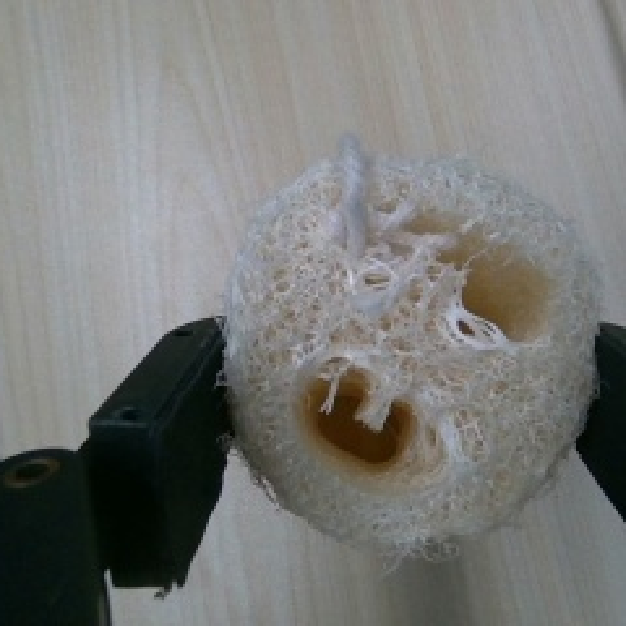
Find the true width of the round pale loofah sponge. Use a full sentence. Answer: For the round pale loofah sponge, the width is 5.0 centimeters.
What depth does the camera see the round pale loofah sponge at? Use a full sentence. Answer: In this image, the depth of the round pale loofah sponge is roughly 7.2 centimeters.
